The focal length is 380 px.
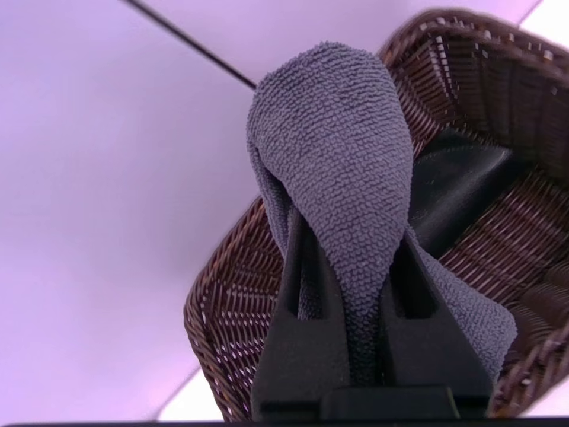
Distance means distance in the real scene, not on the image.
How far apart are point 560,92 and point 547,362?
5.44 inches

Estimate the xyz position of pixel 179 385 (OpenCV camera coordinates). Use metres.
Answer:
(-0.120, 0.200, 0.452)

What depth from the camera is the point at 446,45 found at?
24.1cm

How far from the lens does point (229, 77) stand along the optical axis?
232 millimetres

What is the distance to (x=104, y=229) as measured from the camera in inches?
10.38

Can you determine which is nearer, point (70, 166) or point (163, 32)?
point (163, 32)

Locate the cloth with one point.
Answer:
[331, 136]

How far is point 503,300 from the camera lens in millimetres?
259

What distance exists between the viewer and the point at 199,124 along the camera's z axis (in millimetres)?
242

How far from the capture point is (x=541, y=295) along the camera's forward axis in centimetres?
22.1

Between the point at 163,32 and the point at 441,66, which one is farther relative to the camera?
the point at 441,66

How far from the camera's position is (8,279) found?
260mm

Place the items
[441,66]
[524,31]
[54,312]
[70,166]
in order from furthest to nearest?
[54,312] > [441,66] > [70,166] > [524,31]

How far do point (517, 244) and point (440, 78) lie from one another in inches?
5.22

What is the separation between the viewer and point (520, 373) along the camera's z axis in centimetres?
16.7

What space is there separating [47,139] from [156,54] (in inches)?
2.91

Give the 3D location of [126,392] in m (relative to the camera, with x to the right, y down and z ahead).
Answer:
(-0.163, 0.186, 0.407)

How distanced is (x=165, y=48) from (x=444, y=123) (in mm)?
216
